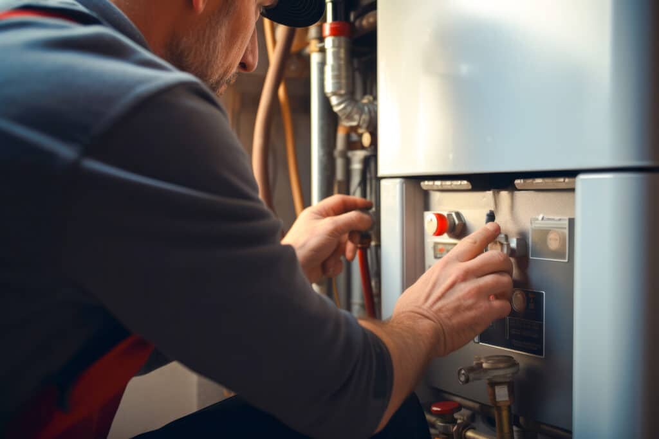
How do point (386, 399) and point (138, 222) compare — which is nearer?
point (138, 222)

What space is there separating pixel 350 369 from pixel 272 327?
0.11 meters

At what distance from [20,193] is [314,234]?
66cm

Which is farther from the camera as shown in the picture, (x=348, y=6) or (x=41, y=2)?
(x=348, y=6)

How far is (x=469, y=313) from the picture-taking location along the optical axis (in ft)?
2.52

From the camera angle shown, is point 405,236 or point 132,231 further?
point 405,236

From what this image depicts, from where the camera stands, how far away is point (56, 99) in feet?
1.56

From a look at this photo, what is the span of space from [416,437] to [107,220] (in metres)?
0.55

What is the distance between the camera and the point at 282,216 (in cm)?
170

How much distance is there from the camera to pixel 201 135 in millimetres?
529

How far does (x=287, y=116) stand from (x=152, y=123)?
40.6 inches

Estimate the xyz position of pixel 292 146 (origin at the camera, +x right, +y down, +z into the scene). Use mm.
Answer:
(-92, -182, 1542)

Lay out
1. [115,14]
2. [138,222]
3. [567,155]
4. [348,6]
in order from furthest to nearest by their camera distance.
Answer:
[348,6], [567,155], [115,14], [138,222]

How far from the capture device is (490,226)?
849 mm

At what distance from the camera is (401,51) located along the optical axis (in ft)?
3.18

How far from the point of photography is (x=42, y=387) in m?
0.56

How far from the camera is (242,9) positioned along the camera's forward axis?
81 centimetres

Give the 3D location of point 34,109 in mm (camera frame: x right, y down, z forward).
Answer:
(-225, -84, 472)

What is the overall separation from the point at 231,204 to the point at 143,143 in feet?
0.30

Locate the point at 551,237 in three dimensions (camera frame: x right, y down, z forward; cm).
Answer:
(29, 2, 82)

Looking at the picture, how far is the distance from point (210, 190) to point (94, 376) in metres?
0.20

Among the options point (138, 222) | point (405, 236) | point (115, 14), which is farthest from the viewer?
point (405, 236)

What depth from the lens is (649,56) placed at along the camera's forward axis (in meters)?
0.70
